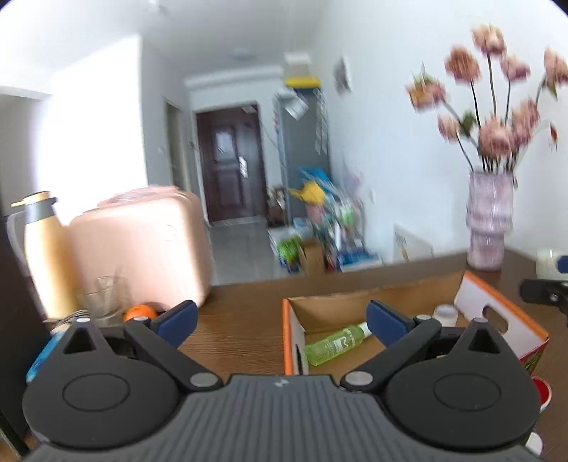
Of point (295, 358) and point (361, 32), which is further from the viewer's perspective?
point (361, 32)

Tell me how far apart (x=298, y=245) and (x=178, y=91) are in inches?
122.71

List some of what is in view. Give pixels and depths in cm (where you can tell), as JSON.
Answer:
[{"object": "pink suitcase", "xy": [142, 249], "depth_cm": 44.8}, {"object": "tan flask", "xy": [50, 256]}, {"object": "green plastic spray bottle", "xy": [334, 343], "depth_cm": 34.0}, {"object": "clear glass", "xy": [103, 295]}]

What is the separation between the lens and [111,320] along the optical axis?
405mm

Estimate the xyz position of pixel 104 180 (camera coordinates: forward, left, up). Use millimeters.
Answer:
(2348, 1913, 605)

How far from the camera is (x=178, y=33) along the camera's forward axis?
2.181m

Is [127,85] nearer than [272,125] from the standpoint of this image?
Yes

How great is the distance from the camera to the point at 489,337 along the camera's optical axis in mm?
68

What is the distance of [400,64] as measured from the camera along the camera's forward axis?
42.59 inches

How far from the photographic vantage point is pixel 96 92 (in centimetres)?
207.1

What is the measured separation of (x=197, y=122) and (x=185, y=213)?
4584mm

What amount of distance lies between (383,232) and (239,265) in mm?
1666

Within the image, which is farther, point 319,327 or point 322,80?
point 322,80

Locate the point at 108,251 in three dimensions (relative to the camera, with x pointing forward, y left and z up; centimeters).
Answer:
(44.0, 34.2, -2.8)

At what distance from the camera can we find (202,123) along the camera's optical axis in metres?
4.338

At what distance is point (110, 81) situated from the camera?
81.15 inches

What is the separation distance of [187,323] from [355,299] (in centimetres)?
32.6

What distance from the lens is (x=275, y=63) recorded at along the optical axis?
11.992 feet
